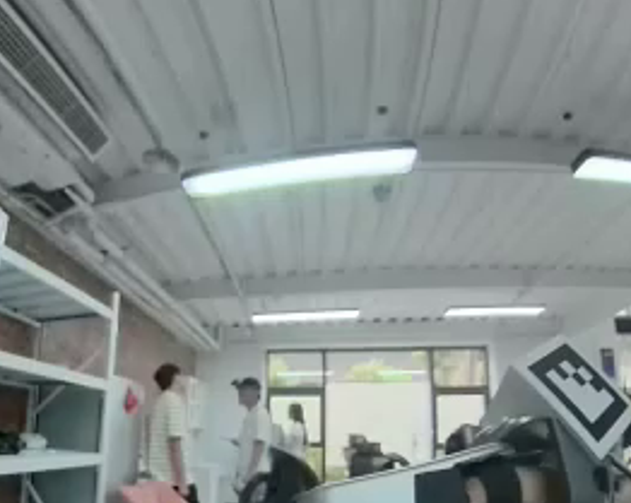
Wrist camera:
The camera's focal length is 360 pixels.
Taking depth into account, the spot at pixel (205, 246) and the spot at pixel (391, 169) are 6 ft apart.
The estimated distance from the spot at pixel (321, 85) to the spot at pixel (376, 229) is 5 ft.
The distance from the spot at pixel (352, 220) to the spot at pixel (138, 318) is 8 ft.
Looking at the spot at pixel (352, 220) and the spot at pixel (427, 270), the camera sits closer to the spot at pixel (352, 220).
